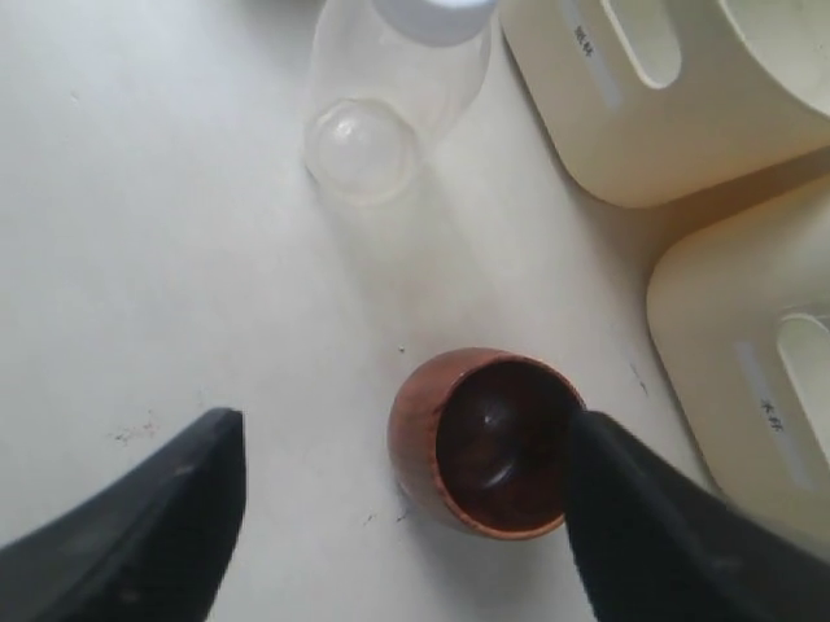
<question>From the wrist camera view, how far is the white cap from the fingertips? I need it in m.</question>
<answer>0.119 m.</answer>
